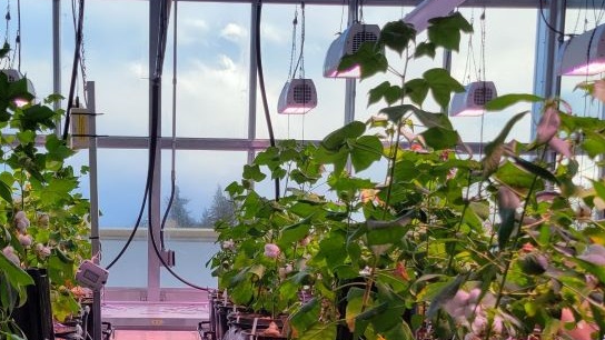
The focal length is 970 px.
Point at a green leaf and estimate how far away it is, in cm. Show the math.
Pixel: (497, 146)
Edges: (485, 173), (518, 112)
Size in the image = √((518 - 485)² + (173 - 112)²) = 69 px
Real size ≈ 10.7 cm
Depth = focal length · real size / size in the image = 970 · 10.7 / 69 = 150.4 cm
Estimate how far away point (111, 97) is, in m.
5.655
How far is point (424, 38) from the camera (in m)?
1.697
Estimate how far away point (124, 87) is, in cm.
574.8
